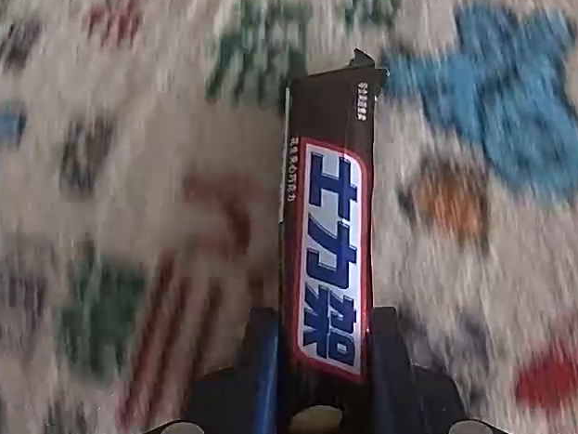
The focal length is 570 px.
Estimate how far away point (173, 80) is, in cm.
15.5
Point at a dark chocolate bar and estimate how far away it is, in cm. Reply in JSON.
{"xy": [325, 429], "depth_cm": 10.3}
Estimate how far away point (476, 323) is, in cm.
12.7
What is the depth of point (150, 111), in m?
0.153
